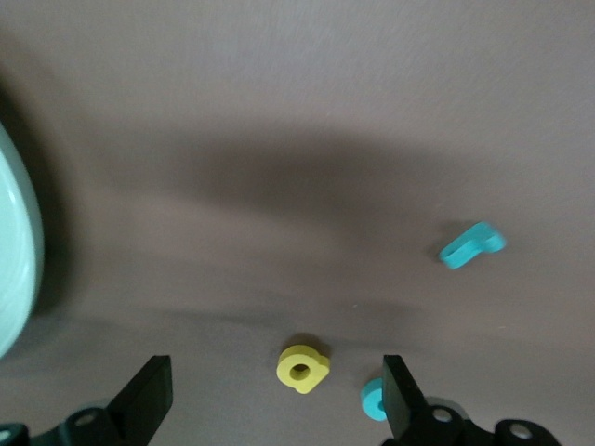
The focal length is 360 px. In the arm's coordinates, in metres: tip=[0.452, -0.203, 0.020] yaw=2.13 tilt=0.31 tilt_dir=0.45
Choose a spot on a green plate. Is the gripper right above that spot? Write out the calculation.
Green plate: at (21, 231)
Spot straight below the gripper: (282, 323)
Offset right in the picture: about -0.102 m
Offset up in the picture: about 0.065 m
Picture right, in the arm's axes = (cos(yaw), sin(yaw)) = (cos(2.13), sin(2.13)) = (-0.531, 0.848)
Picture up, in the arm's axes = (-sin(yaw), cos(yaw)) = (-0.848, -0.531)
Move = offset right * picture right + offset up * picture up = -0.102 * (-0.531, 0.848) + 0.065 * (-0.848, -0.531) = (-0.001, -0.121) m
Target = tip + move = (0.452, -0.203) + (-0.001, -0.121) = (0.451, -0.324) m
Length of the move = sqrt((-0.001)^2 + (-0.121)^2) = 0.121 m
Lined up (within 0.02 m)? 0.121 >= 0.02, so no
